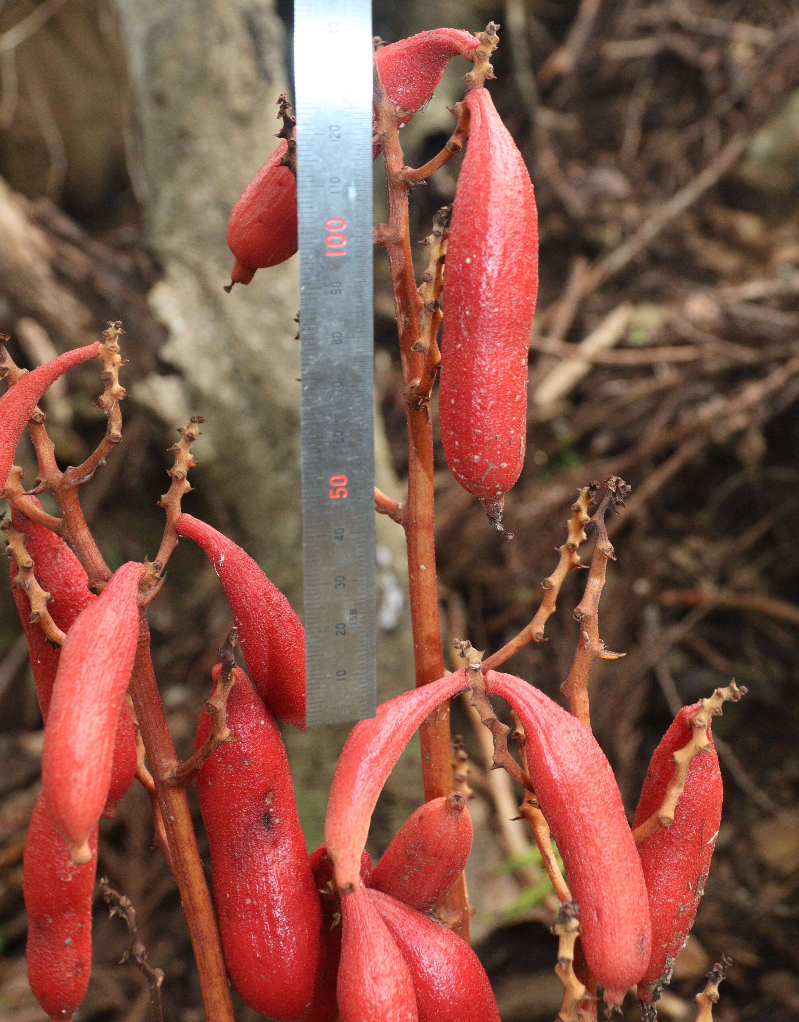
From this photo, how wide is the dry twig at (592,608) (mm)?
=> 4 mm
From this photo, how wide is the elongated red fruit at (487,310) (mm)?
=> 18 mm
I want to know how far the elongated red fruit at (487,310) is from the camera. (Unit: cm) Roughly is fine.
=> 27 cm
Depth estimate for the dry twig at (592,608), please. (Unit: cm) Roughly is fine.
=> 29 cm
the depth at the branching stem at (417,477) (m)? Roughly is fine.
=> 0.30 m
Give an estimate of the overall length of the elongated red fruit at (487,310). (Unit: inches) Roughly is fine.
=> 3 in
